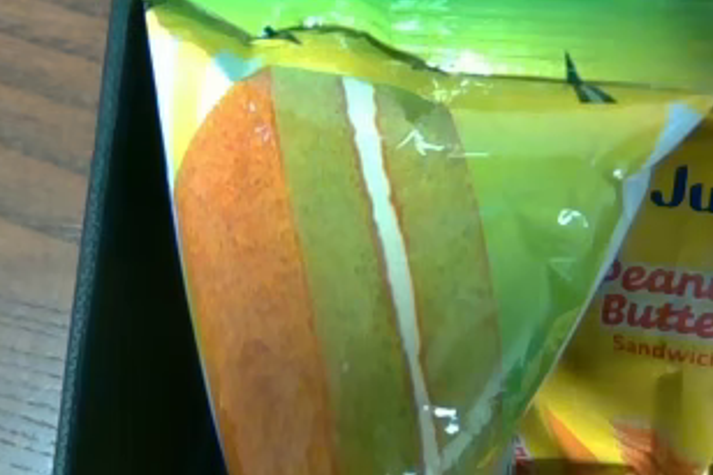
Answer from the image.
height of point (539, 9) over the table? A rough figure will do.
0.08 metres
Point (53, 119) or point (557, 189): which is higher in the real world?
point (557, 189)
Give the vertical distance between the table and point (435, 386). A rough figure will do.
0.09 metres
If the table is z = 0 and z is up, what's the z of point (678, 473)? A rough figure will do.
0.04 metres
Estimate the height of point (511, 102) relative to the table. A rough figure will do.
0.08 metres
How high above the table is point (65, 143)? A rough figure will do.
0.00 metres
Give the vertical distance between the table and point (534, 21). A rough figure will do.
0.08 metres
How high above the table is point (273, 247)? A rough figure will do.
0.09 metres
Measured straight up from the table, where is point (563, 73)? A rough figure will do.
0.08 metres
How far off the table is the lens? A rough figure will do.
0.16 metres
